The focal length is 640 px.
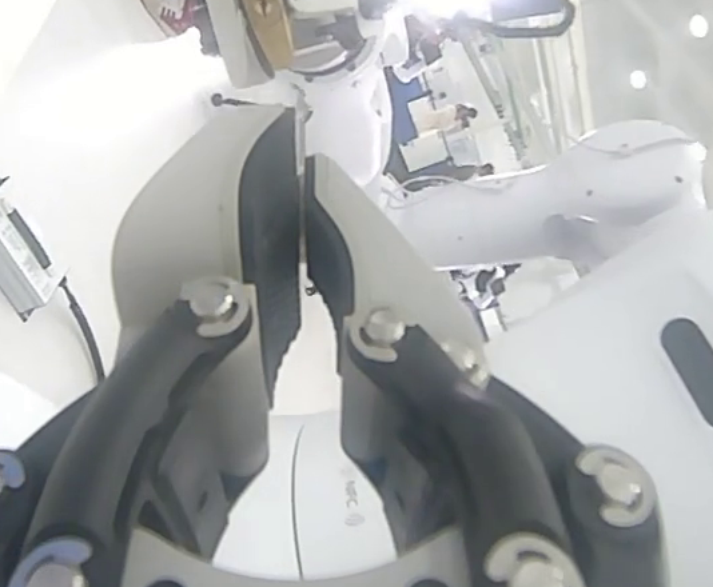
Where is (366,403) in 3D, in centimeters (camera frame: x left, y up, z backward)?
(-0.1, -1.4, -8.9)

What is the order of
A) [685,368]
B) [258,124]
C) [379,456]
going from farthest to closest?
[685,368] > [258,124] > [379,456]

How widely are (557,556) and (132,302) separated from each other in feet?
0.22

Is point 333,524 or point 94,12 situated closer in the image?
point 333,524

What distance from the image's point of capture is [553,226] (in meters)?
0.61

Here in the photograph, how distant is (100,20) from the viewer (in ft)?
6.45

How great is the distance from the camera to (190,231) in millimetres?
101

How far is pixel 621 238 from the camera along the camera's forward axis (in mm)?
570

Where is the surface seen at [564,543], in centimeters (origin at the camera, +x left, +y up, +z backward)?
(-2.1, -2.5, -7.0)

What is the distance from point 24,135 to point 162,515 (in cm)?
162.5

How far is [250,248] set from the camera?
10.2cm

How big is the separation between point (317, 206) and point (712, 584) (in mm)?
339

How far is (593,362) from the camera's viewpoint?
41.9 cm

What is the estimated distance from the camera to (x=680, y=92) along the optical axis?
579.3cm

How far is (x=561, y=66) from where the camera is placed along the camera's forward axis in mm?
5954

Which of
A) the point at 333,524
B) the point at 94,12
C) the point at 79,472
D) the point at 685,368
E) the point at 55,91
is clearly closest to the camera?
the point at 79,472

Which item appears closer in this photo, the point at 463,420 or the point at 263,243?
the point at 463,420

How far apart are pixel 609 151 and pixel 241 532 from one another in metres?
0.43

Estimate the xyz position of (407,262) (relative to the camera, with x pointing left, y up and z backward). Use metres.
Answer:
(-0.008, 0.005, -0.104)

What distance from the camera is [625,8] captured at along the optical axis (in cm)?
568.0

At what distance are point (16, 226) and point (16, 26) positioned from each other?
84.3 cm

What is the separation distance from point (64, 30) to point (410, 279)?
6.543 feet
